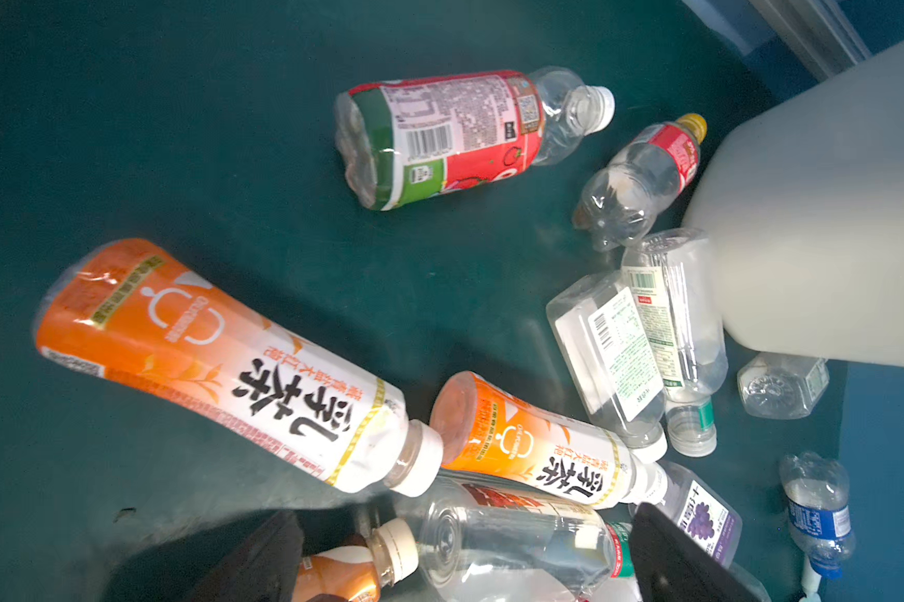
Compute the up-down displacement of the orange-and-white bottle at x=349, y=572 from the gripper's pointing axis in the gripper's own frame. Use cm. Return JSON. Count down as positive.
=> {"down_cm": 12.1}
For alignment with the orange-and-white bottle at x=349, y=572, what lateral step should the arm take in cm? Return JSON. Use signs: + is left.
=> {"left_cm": 6.3}
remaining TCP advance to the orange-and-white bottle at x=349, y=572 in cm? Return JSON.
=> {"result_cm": 5.5}
